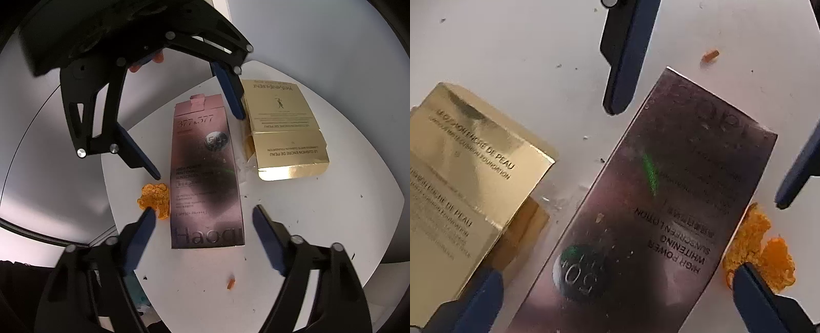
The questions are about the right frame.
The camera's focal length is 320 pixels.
The camera depth at the white table located at x=517, y=30 is 16 cm.
The camera depth at the spot at x=415, y=87 is 15 cm.
The camera depth at the spot at x=746, y=63 is 16 cm.
The camera depth at the spot at x=431, y=33 is 16 cm.
The camera depth at the spot at x=514, y=88 is 15 cm.
